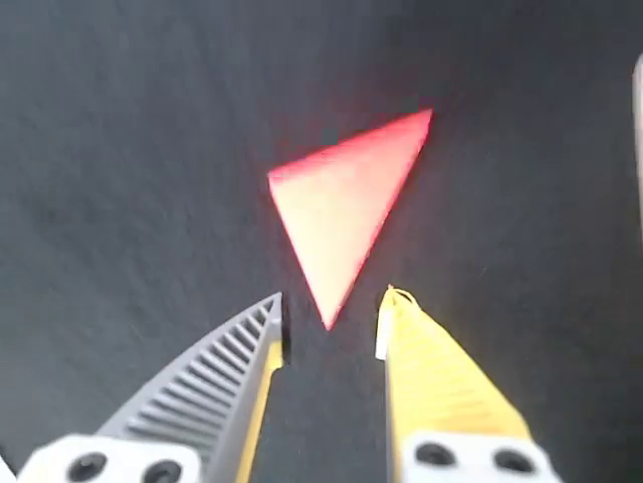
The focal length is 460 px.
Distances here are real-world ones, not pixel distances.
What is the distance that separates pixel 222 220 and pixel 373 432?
0.428ft

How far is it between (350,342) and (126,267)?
0.356ft

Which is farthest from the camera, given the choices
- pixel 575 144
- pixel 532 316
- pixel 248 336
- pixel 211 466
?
pixel 532 316

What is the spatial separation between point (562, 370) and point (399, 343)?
0.144 metres

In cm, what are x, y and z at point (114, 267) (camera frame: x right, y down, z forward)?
(-8.9, 1.4, 20.9)

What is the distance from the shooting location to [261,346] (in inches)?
4.22

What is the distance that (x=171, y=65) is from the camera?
175mm

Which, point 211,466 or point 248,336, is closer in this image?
point 211,466

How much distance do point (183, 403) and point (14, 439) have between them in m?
0.225

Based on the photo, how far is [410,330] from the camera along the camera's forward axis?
115 mm

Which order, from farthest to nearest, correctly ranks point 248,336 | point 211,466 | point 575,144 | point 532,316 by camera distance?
point 532,316 → point 575,144 → point 248,336 → point 211,466

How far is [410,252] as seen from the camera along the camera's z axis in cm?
19.5

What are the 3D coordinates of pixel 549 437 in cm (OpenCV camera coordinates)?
(11.7, 9.9, 22.6)

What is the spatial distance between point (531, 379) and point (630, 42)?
0.478ft

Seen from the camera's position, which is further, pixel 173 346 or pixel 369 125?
pixel 173 346

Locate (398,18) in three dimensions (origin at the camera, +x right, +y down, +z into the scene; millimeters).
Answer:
(31, -78, 165)

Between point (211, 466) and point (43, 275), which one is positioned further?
point (43, 275)

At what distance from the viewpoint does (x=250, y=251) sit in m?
0.202

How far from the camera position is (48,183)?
195mm

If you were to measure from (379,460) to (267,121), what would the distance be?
179 millimetres

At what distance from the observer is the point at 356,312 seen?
208 mm

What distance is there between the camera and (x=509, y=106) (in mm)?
172

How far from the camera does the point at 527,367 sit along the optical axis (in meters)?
0.212
